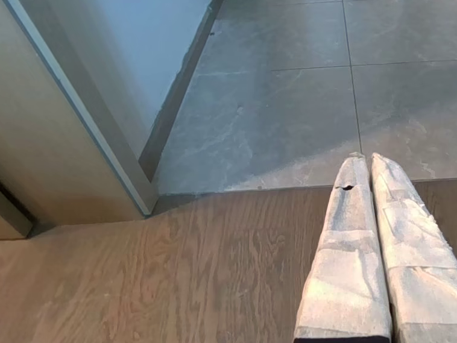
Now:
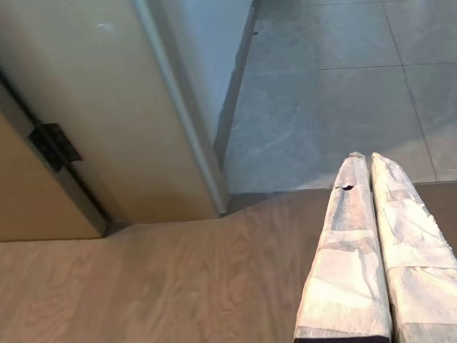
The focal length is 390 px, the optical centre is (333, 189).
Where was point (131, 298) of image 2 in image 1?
[45, 298]
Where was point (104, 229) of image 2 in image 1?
[28, 231]
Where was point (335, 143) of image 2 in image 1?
[272, 144]
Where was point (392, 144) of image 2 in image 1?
[327, 145]
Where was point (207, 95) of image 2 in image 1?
[137, 97]
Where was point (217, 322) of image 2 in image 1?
[124, 323]
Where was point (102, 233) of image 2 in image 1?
[25, 234]
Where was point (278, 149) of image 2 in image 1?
[214, 151]
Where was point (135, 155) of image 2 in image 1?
[46, 158]
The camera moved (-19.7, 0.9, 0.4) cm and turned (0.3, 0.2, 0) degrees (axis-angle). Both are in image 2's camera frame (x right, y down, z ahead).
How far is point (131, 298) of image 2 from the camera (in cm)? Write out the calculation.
Match in image 1: (45, 298)
Lens distortion: small
Without the rotation = (45, 298) rotated by (-0.3, -0.2, 0) degrees = (42, 300)
Disparity in x = 42 - 131 = -89 px
Pixels from centre = 42 - 333 = -291 px
Depth = (focal length * move right - pixels from centre * move ahead) / disparity = (390 * (-19.7) - (-291) * 0.4) / (-89) = (-7683 - (-116.4)) / (-89) = -7566.6 / (-89) = 85.0 cm
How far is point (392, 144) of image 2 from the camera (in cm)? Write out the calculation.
Match in image 1: (327, 145)
Lens distortion: small
Without the rotation = (327, 145) rotated by (-0.3, -0.2, 0) degrees = (326, 147)
Disparity in x = 326 - 392 = -66 px
Pixels from centre = 326 - 333 = -7 px
Depth = (focal length * move right - pixels from centre * move ahead) / disparity = (390 * (-19.7) - (-7) * 0.4) / (-66) = (-7683 - (-2.8)) / (-66) = -7680.2 / (-66) = 116.4 cm
